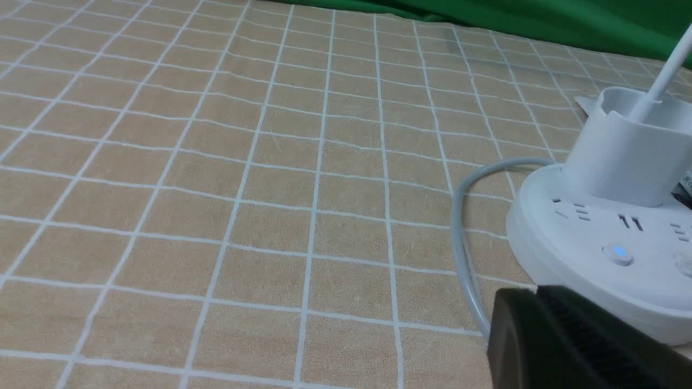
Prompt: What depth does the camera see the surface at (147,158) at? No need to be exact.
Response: 34 centimeters from the camera.

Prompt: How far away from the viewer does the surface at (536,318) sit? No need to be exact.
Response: About 10 centimeters from the camera.

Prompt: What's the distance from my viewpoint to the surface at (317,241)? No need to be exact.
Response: I'd estimate 30 centimeters.

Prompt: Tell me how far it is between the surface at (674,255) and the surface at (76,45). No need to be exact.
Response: About 51 centimeters.

